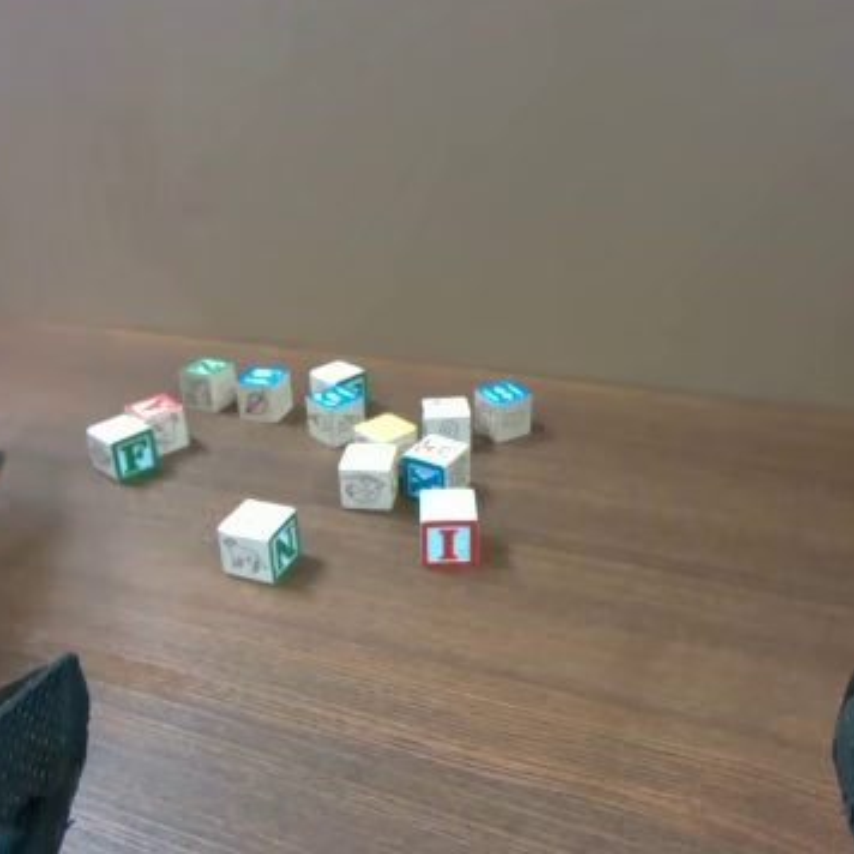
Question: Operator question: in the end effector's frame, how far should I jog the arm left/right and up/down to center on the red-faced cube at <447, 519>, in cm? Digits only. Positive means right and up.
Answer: [-1.0, -14.3]

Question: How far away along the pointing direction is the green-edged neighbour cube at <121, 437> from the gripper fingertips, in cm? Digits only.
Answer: 36.6

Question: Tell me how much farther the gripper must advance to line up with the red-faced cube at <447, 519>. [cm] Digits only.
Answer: 27.3

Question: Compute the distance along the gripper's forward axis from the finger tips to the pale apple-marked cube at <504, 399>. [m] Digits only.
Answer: 0.419

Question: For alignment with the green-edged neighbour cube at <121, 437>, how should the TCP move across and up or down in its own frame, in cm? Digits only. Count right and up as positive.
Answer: [-21.7, -14.2]

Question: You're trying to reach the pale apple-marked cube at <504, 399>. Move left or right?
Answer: right

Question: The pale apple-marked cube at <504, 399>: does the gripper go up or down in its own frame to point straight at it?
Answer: down

